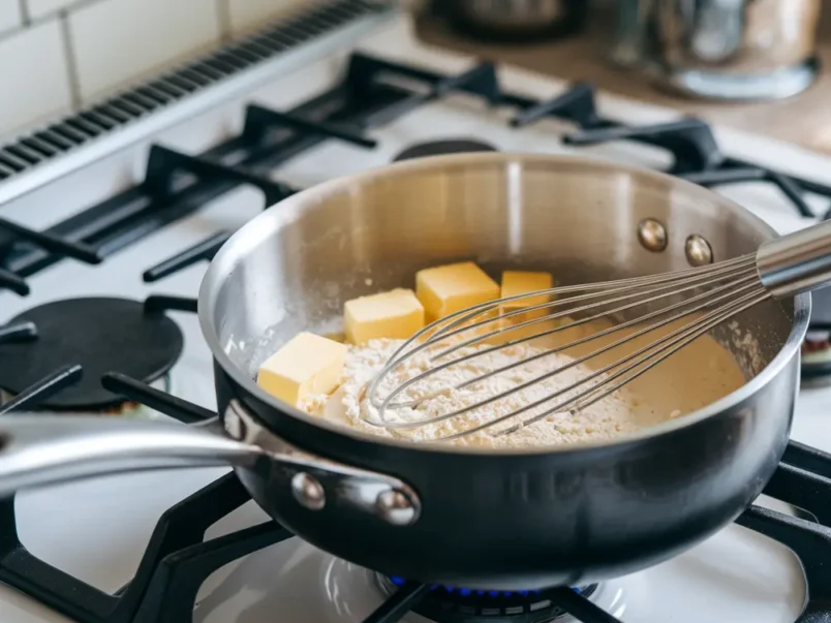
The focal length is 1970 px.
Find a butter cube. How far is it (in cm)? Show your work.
Location: (304, 370)
Opposite edges: (262, 387), (346, 350)
Span in the image = √((346 - 262)² + (387 - 350)²) = 92 px
Physical span ≈ 3.2 cm
Depth = focal length × physical span / span in the image = 1970 × 3.2 / 92 = 68.5 cm
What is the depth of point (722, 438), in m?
0.588
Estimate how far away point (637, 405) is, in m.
0.699
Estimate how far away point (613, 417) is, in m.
0.686
